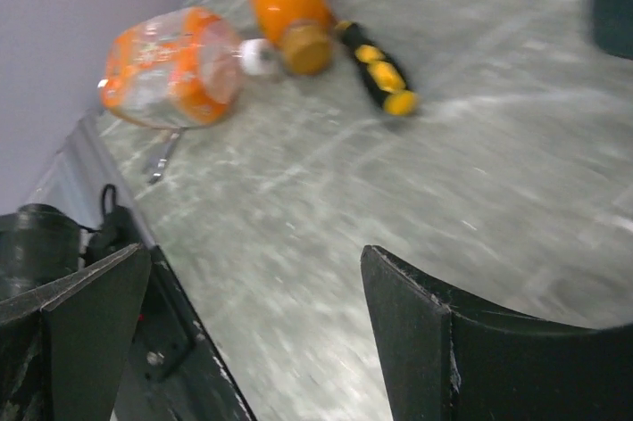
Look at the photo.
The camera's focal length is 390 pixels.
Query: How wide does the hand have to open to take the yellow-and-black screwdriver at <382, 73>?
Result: 25 mm.
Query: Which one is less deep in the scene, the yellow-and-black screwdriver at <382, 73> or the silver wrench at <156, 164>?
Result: The yellow-and-black screwdriver.
